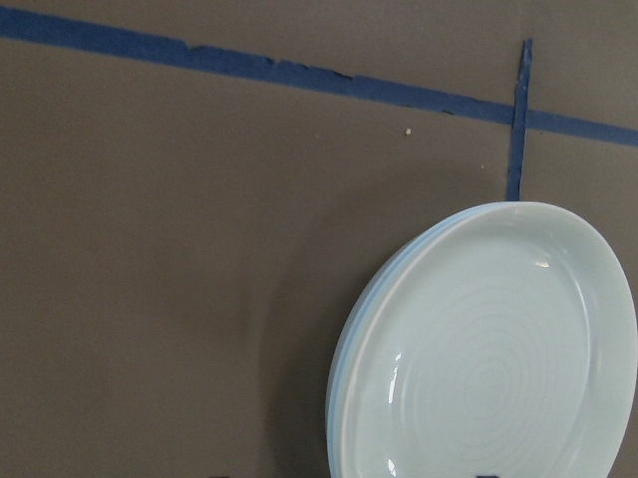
- At what distance from the camera does the point at column 215, row 356 appear?
- 7.5 inches
- At what distance from the camera does the point at column 4, row 282 appear?
- 6.3 inches
- At what distance from the camera does the point at column 2, row 20 appear?
- 6.0 inches
- At what distance from the camera does the point at column 291, row 147 appear?
- 7.7 inches
- At what distance from the camera does the point at column 361, row 177 appear?
- 8.3 inches
- At what distance from the camera does the point at column 590, row 361 appear?
- 10.2 inches
- Find the distance between the point at column 576, row 364 and the camera.
- 10.1 inches
